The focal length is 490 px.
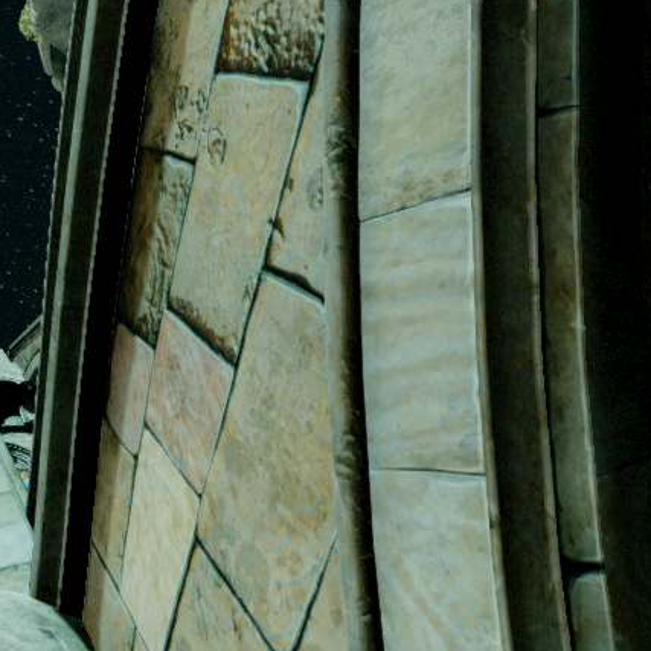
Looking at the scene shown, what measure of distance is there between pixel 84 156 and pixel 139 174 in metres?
0.29

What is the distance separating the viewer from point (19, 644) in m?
2.15

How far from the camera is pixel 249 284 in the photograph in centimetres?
173

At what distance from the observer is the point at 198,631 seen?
1.77 meters

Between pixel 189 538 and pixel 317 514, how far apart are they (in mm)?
766

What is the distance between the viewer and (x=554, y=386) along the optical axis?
950 mm

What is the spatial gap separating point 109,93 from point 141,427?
5.11 ft

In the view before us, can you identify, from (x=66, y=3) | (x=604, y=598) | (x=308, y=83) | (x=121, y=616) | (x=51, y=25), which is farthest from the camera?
(x=51, y=25)

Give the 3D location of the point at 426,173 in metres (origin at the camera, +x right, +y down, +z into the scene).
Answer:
(0.22, -0.32, 1.10)

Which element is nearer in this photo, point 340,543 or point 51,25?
point 340,543

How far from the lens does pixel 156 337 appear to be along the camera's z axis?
7.19 ft

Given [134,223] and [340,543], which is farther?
[134,223]

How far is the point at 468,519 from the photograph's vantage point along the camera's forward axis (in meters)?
0.93

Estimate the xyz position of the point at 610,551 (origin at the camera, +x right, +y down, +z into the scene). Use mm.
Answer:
(563, 446, 898)

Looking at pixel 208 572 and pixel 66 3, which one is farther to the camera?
pixel 66 3

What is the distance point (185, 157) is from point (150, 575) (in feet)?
5.91

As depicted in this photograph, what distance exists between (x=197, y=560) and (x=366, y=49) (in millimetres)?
1772

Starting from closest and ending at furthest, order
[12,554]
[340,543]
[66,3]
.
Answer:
[340,543]
[12,554]
[66,3]

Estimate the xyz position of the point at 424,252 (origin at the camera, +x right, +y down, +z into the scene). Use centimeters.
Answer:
(22, -15, 108)

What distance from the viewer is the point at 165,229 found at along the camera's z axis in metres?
2.20

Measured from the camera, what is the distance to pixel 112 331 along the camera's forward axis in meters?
2.54

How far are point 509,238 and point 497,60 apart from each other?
1.22 feet

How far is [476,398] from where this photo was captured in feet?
3.11
